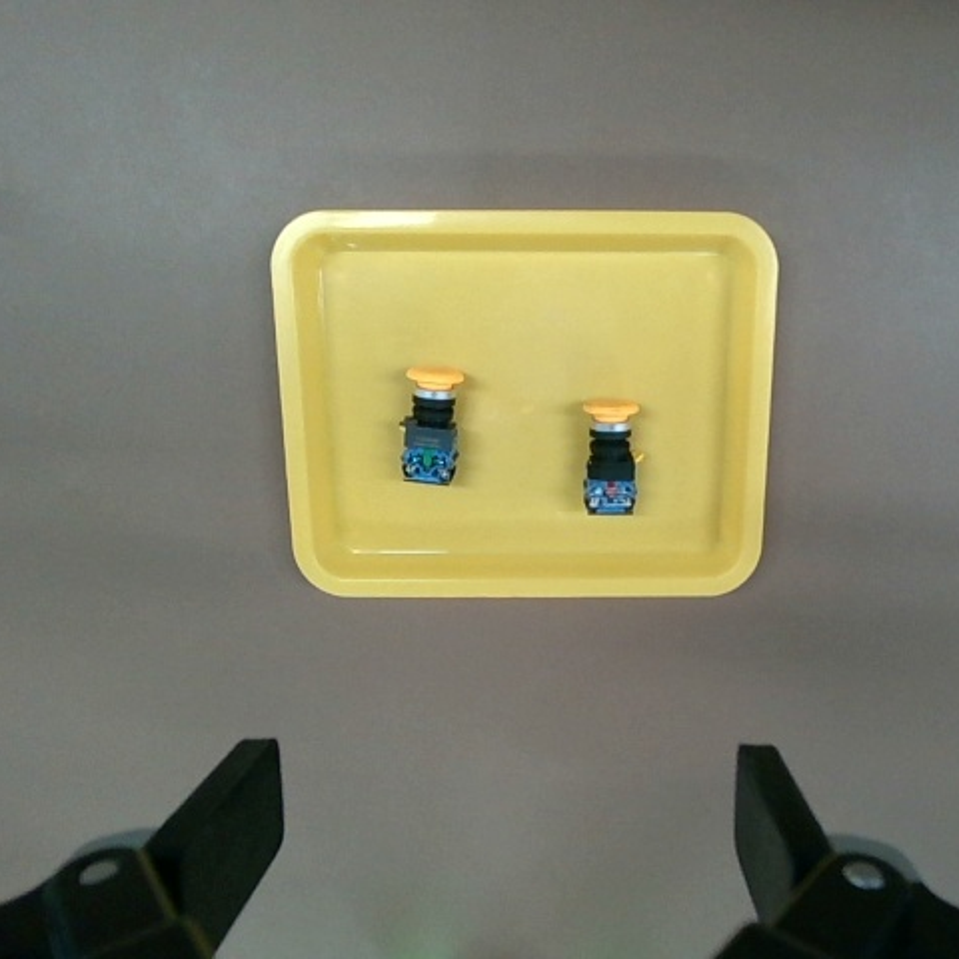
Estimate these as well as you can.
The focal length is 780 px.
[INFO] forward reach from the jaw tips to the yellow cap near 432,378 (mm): 369
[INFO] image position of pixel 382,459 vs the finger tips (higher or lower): higher
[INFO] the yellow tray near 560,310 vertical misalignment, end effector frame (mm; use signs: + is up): +135
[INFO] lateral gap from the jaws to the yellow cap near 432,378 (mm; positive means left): +77
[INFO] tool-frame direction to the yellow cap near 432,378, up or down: up
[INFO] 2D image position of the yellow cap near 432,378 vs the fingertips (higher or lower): higher
